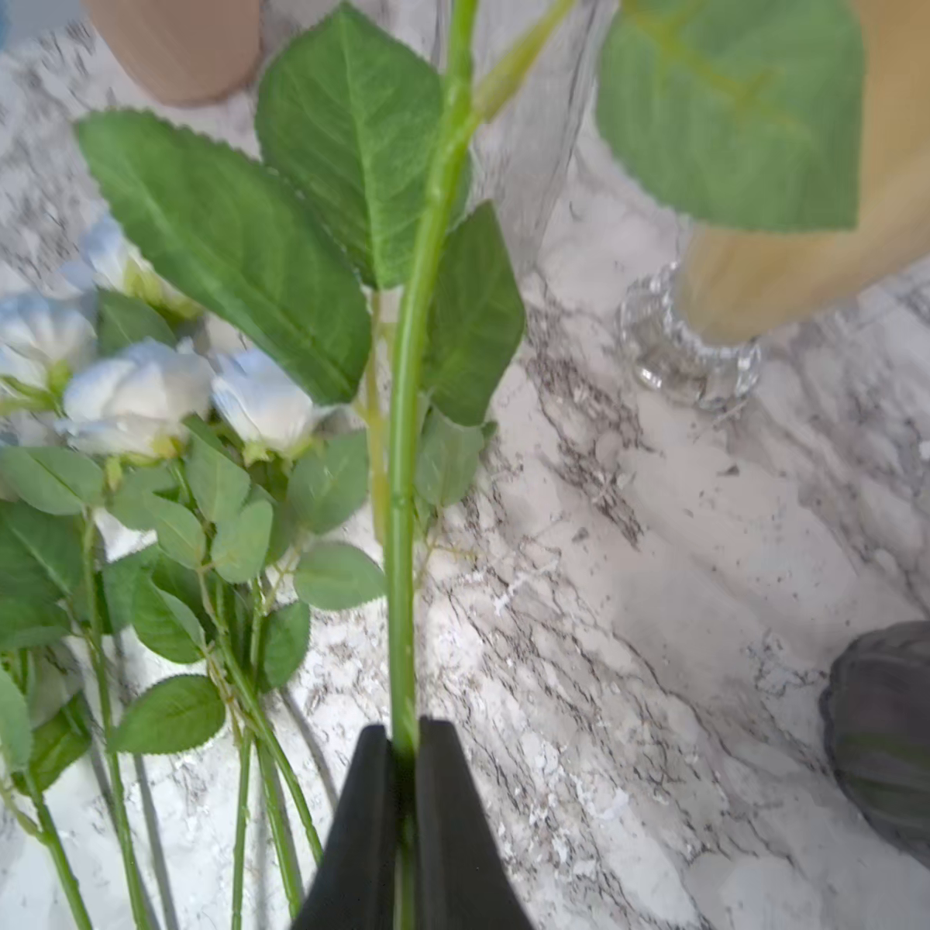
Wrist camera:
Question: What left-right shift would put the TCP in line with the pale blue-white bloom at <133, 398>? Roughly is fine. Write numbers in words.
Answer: left: five inches

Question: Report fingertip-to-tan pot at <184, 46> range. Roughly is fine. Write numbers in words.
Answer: sixteen inches

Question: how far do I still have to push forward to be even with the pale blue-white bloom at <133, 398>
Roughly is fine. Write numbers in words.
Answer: seven inches

